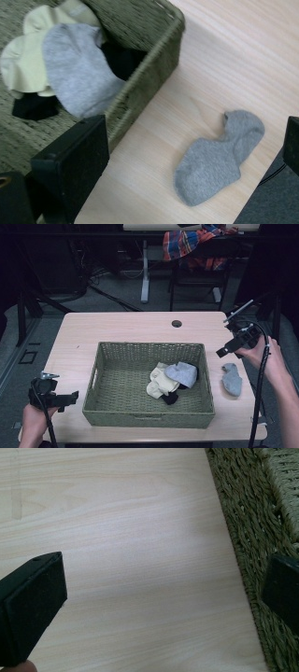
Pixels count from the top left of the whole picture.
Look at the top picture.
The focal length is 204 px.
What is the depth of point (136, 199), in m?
0.277
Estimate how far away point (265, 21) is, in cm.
28.9
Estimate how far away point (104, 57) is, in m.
0.205
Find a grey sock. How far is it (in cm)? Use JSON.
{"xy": [77, 70], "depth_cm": 22.3}
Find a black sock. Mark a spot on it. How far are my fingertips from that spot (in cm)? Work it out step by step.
Where the fingertips would meet: pixel (194, 123), depth ~ 11.2 cm
Black sock: pixel (31, 107), depth ~ 24.0 cm
Forward = object depth - fingertip depth = 24.0 - 11.2 = 12.8 cm
Right of the fingertips ~ -18.4 cm
Down from the fingertips ~ -1.1 cm
Total distance = sqrt(forward**2 + right**2 + down**2) = sqrt(12.8**2 + (-18.4)**2 + (-1.1)**2) = 22.4 cm
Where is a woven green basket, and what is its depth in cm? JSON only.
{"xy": [164, 42], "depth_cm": 16.6}
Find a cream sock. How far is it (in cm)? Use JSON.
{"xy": [21, 60], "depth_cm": 24.9}
